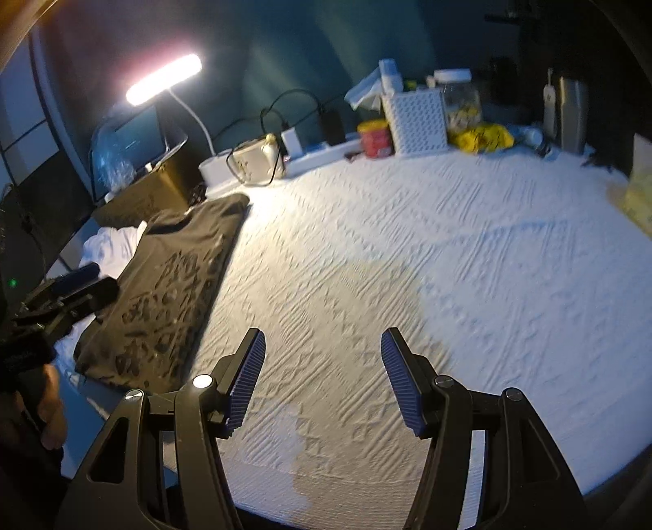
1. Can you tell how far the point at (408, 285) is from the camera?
20.8 centimeters
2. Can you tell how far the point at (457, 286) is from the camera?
19.0 centimeters
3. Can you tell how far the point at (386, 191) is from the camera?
32.8 centimeters
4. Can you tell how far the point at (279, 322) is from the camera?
22.2 centimeters
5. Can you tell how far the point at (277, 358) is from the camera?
19.5 centimeters
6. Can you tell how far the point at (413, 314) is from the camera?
18.7 centimeters
